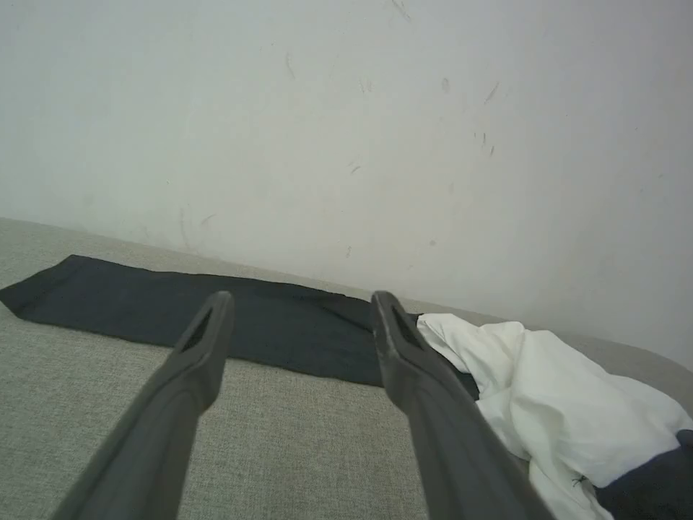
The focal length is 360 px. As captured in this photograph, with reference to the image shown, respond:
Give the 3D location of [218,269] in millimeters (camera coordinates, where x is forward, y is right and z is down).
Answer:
(407, -149, 12)

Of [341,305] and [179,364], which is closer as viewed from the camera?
[179,364]

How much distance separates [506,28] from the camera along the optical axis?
0.45 meters

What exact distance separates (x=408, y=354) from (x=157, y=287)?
0.31 metres

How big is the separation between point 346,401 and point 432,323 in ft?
0.44

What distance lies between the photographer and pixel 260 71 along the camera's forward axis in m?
0.45

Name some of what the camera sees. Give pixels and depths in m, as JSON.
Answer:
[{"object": "pale wall", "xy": [288, 109], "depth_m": 0.474}, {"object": "garment", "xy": [548, 404], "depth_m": 0.241}]

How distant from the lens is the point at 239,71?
44.7 cm

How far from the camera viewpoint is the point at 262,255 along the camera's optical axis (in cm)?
57.2

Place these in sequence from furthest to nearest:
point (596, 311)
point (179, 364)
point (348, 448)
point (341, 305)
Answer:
point (596, 311), point (341, 305), point (348, 448), point (179, 364)

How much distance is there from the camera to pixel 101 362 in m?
0.23

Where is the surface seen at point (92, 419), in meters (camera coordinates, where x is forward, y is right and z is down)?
(0.195, -0.148, 0.094)

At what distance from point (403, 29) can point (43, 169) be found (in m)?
0.54

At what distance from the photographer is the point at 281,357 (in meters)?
0.28

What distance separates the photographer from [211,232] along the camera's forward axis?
1.795ft

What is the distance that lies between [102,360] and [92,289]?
0.293 feet

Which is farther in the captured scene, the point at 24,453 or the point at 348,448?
the point at 348,448

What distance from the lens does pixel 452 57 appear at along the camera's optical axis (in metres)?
0.46
